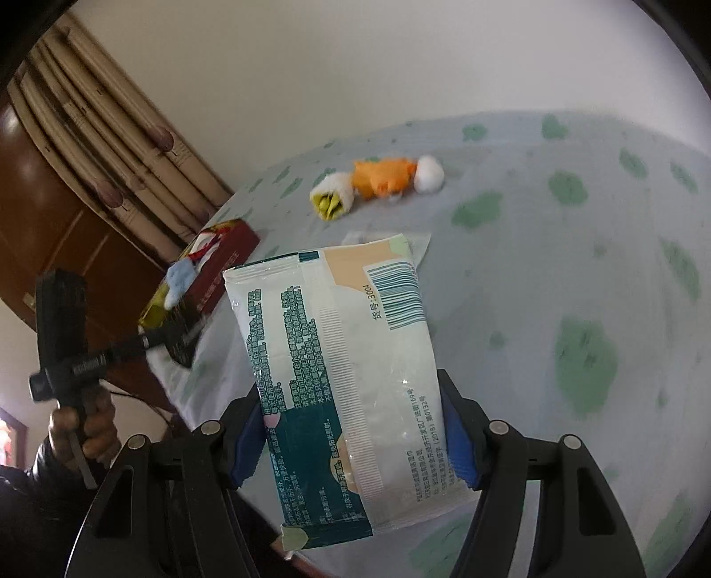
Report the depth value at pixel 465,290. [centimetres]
19.4 centimetres from the camera.

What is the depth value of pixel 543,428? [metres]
I'd say 0.114 metres.

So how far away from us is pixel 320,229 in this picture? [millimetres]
It's roughly 350 millimetres from the lens.

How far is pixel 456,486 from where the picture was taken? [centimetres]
I'd estimate 8.7 centimetres.

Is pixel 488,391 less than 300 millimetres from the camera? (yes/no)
Yes.

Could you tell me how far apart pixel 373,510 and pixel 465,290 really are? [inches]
Roughly 6.4 inches in a straight line.

